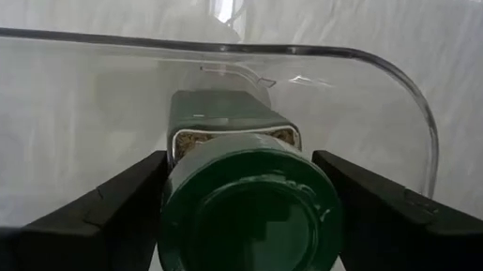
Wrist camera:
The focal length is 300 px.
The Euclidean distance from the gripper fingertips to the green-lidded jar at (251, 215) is 3.4 centimeters.
